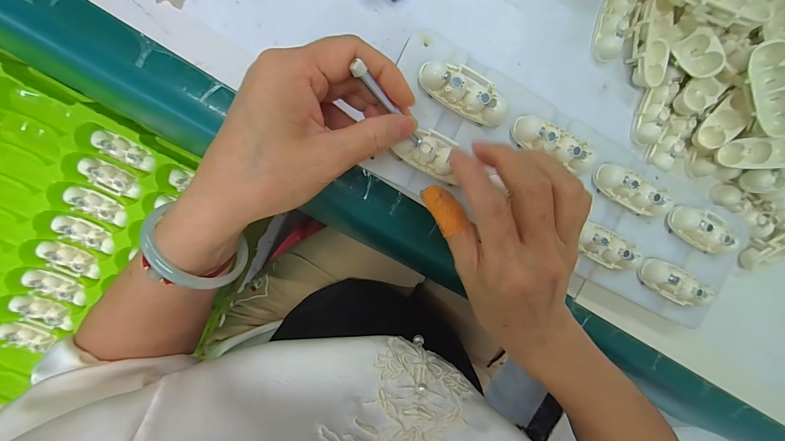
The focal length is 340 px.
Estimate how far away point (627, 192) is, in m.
0.239
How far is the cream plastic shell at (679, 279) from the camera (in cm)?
26.4
